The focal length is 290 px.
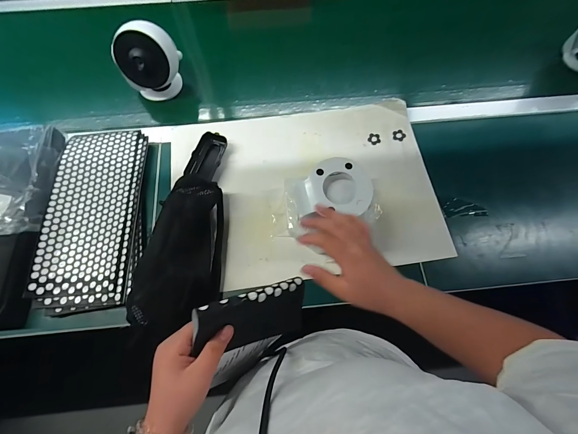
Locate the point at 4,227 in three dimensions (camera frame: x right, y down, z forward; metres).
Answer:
(-0.446, 0.016, 0.450)

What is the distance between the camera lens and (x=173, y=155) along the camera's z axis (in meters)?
0.57

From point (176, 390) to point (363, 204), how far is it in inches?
11.96

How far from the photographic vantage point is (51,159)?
52.8 cm

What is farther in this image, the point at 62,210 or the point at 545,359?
the point at 62,210

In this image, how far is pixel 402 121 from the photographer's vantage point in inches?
23.78

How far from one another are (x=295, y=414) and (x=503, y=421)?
0.14m

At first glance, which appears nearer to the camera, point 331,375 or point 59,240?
point 331,375

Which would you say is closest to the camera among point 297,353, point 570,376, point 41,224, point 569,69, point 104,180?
point 570,376

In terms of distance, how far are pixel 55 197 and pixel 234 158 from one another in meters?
0.32

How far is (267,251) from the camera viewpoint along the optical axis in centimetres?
50.6

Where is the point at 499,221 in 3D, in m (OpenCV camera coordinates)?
(0.395, 0.009, 0.538)

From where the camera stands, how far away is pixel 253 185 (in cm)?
56.6

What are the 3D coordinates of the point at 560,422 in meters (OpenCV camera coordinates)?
(0.194, 0.147, 0.205)

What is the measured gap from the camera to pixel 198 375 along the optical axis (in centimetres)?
28.4

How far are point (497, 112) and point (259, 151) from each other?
20.17 inches

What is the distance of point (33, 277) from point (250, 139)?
432mm

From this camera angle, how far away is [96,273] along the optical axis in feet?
1.56

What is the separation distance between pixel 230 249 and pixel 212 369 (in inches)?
9.41

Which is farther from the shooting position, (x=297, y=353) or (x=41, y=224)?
(x=41, y=224)

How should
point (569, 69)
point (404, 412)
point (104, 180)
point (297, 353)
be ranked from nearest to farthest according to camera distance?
point (404, 412) < point (297, 353) < point (104, 180) < point (569, 69)

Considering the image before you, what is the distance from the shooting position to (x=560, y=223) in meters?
0.55

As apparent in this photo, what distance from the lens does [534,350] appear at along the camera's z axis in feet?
0.90
